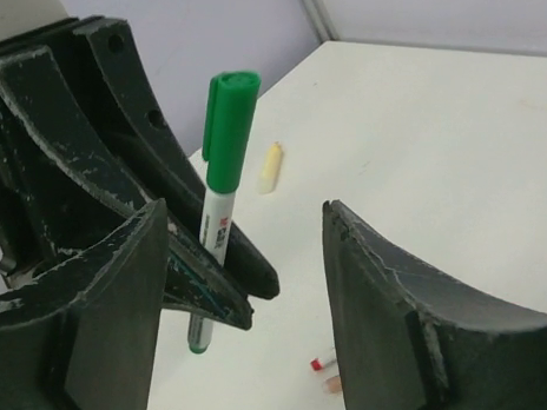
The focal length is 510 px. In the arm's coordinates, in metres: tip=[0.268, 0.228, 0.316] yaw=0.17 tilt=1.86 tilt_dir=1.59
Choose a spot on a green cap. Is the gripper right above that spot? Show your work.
Green cap: at (232, 94)
Going straight down, the gripper lands: below the picture
Error right in the picture ≈ 0.013 m
Error up in the picture ≈ 0.009 m
Picture right, in the arm's axes = (cos(yaw), sin(yaw)) = (cos(0.17), sin(0.17)) = (0.986, 0.169)
Picture up, in the arm's axes = (-sin(yaw), cos(yaw)) = (-0.169, 0.986)
Move = error right · picture right + error up · picture up = 0.013 · (0.986, 0.169) + 0.009 · (-0.169, 0.986) = (0.011, 0.011) m
New position = tip + move = (0.268, 0.228) + (0.011, 0.011) = (0.279, 0.239) m
Distance to move = √(0.011² + 0.011²) = 0.016 m
Lined up (within 0.02 m)? 0.016 < 0.02, so yes
